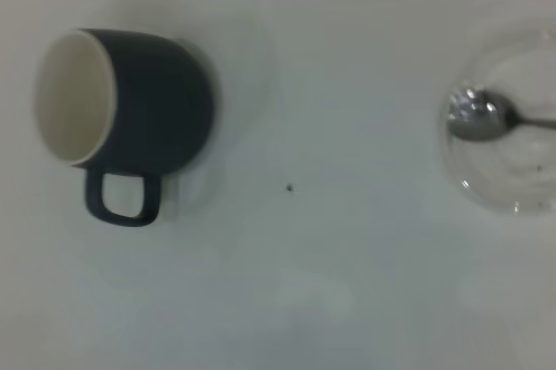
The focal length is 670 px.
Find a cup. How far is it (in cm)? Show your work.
Pixel: (124, 100)
Edges: (40, 66), (186, 163)
Size in pixels = √((186 - 40)² + (163 - 66)²) = 175 px
Physical size ≈ 10.8 cm
Distance = focal length × physical size / size in pixels = 670 × 10.8 / 175 = 41.3 cm
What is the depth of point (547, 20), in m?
0.326
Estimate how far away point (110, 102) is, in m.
0.385
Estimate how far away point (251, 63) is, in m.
0.433
